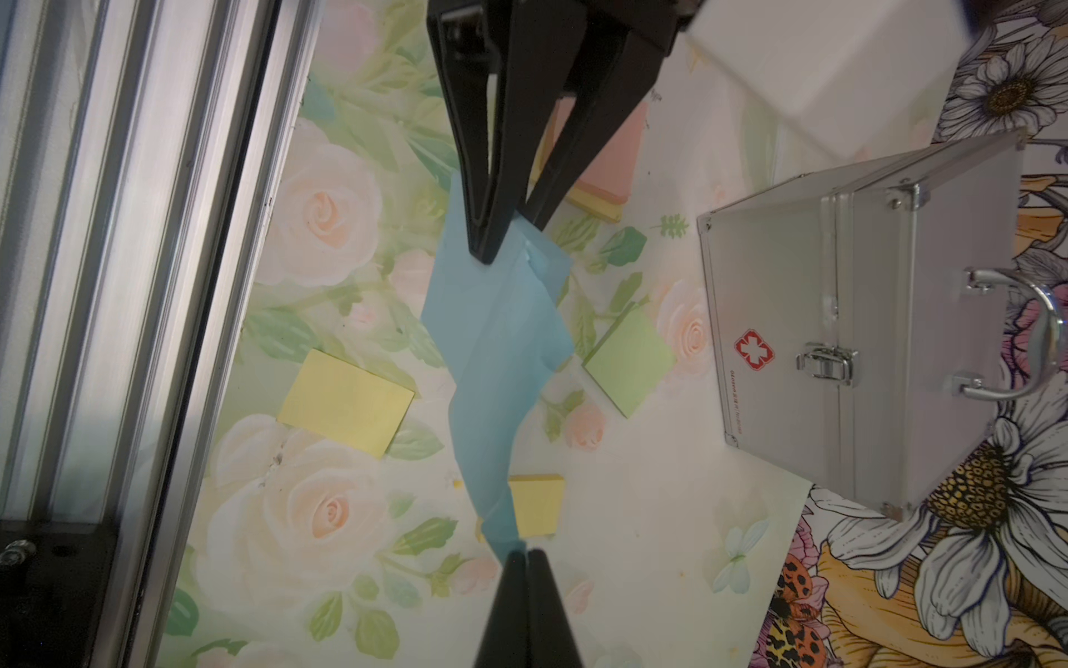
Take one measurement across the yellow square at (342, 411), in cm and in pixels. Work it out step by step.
Actual size ≈ 5.3 cm
Edge pixels: (331, 439), (361, 369)
Apparent size = √((361 − 331)² + (439 − 369)²) = 76 px
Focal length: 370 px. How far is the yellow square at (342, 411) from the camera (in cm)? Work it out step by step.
Distance = focal length × actual size ÷ apparent size = 370 × 5.3 ÷ 76 = 25.8 cm
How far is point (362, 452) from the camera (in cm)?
28.3
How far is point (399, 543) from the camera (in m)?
0.307
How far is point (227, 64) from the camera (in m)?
0.214
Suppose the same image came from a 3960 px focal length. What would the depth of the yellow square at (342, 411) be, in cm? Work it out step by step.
Distance = focal length × actual size ÷ apparent size = 3960 × 5.3 ÷ 76 = 276.2 cm
